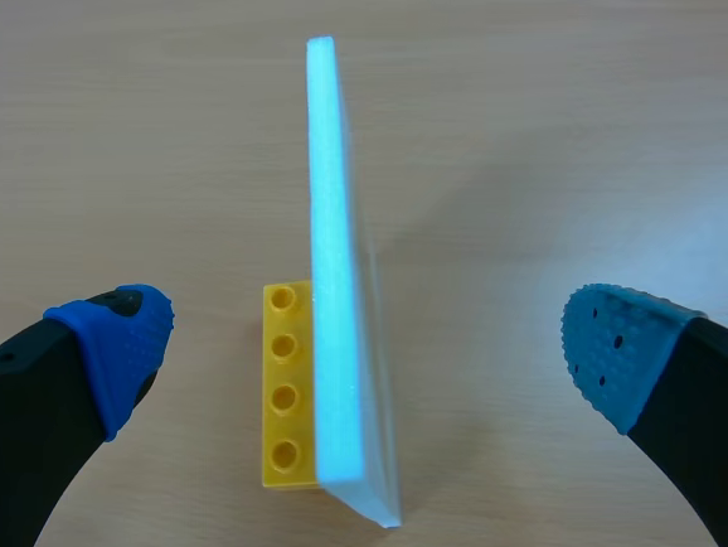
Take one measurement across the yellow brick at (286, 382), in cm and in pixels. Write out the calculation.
True size ≈ 5.8 cm
Edges: (284, 284), (290, 488)
Size in the image = √((290 − 284)² + (488 − 284)²) = 204 px
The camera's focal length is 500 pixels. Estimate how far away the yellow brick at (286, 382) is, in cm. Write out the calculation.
Depth = focal length × true size ÷ size in the image = 500 × 5.8 ÷ 204 = 14.2 cm
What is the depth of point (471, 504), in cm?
14.9
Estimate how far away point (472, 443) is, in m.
0.16
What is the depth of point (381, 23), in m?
0.25
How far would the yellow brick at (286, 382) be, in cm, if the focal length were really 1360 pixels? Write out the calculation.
Depth = focal length × true size ÷ size in the image = 1360 × 5.8 ÷ 204 = 38.7 cm
